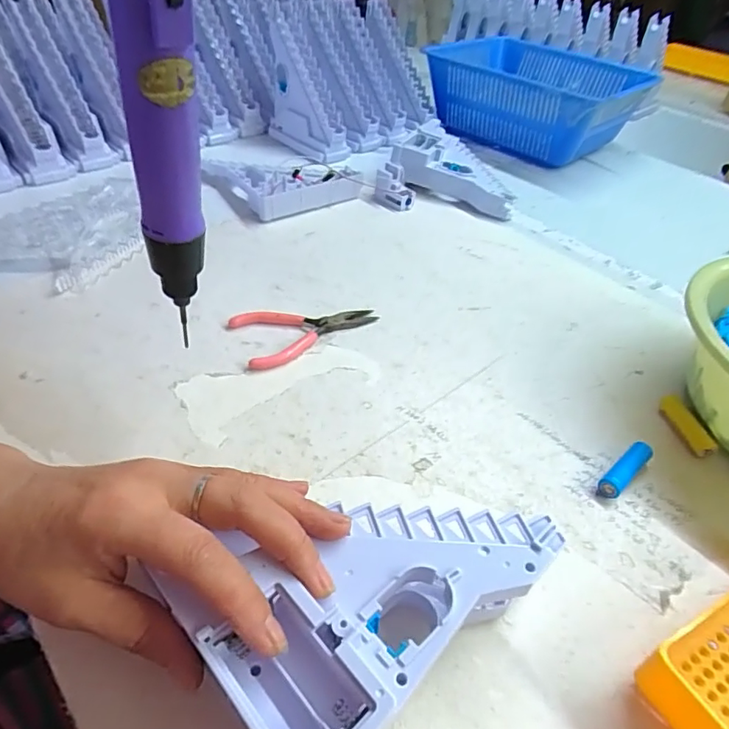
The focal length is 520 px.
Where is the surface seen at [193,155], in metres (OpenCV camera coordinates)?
(-0.085, -0.104, 0.259)

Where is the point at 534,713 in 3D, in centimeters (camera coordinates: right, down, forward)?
(7.9, 16.2, 24.1)

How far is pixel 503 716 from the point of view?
23.9cm

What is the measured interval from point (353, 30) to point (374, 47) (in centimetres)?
3.4

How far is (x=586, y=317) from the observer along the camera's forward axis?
47.5 cm

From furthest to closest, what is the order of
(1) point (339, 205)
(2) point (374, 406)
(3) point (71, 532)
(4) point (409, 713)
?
(1) point (339, 205) → (2) point (374, 406) → (4) point (409, 713) → (3) point (71, 532)

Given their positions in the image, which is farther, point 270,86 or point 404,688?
point 270,86

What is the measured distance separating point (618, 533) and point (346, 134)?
0.578 meters

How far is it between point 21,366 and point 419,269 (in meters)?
0.342

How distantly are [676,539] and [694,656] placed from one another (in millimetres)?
76

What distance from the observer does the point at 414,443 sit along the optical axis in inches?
13.88

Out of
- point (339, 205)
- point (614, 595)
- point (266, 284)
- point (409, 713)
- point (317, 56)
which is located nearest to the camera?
point (409, 713)

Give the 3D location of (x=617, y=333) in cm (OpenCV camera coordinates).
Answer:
(22.5, -2.7, 46.0)

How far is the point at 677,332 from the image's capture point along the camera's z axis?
459 mm

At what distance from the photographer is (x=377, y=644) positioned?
21.4 cm

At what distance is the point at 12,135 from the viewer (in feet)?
1.855

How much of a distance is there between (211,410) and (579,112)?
59.0 cm

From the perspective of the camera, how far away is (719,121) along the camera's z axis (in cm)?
98.8

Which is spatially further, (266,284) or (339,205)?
(339,205)

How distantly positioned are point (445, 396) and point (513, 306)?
0.142m

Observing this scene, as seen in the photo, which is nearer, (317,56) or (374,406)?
(374,406)

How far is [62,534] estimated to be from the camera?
0.661 ft

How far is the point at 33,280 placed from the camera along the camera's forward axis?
1.479 ft
